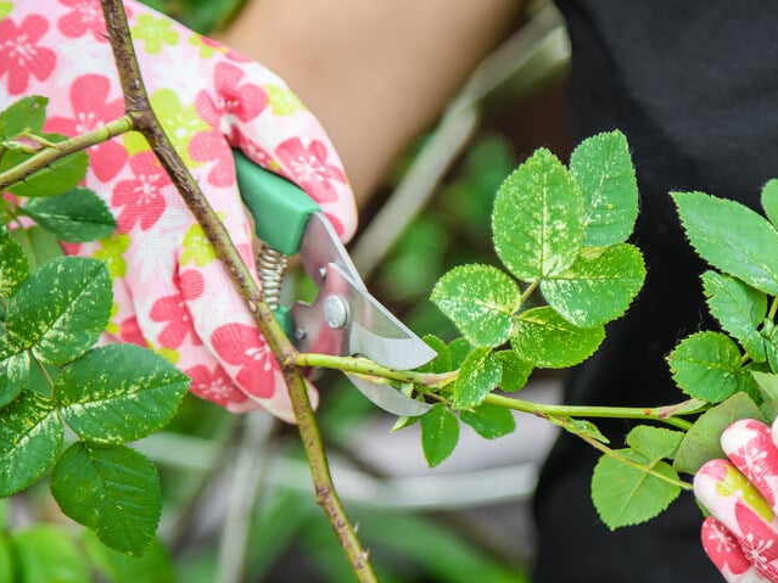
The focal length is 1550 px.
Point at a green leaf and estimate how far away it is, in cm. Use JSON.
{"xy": [538, 218], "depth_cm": 46.3}
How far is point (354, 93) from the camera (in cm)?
70.7
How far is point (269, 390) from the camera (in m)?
0.617
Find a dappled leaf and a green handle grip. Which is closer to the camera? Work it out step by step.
Dappled leaf: at (119, 393), depth ≈ 47.0 cm
Green handle grip: at (274, 205), depth ≈ 58.6 cm
Depths: 47.0 < 58.6
Closer to the camera: dappled leaf
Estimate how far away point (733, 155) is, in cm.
66.3
